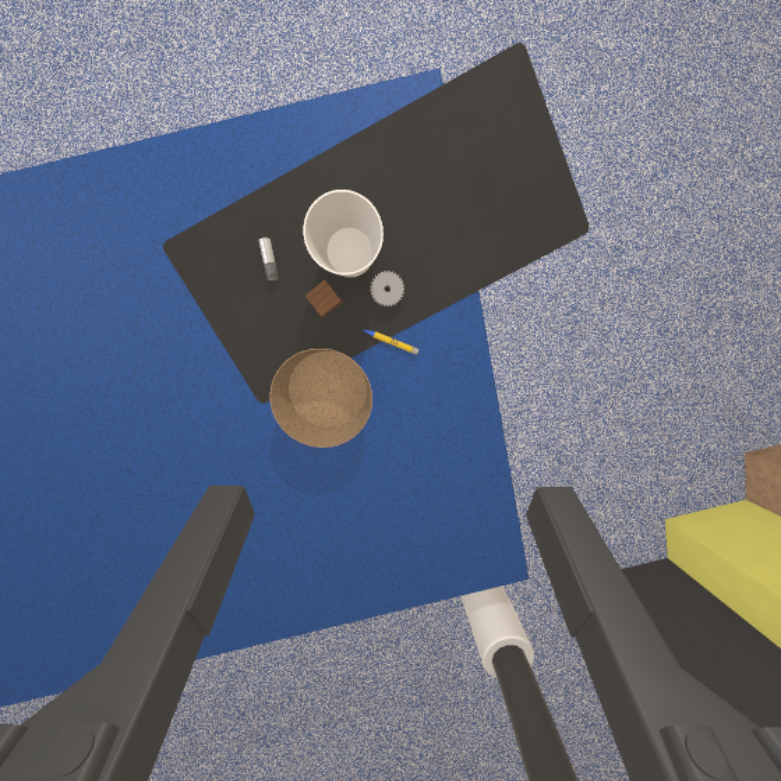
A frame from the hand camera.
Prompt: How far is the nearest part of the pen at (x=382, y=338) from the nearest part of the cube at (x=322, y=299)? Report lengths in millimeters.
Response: 42

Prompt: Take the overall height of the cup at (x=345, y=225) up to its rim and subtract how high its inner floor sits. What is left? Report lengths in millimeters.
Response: 96

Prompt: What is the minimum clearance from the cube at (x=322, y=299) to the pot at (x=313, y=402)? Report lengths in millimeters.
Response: 42

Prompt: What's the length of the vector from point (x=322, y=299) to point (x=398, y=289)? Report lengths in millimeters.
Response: 98

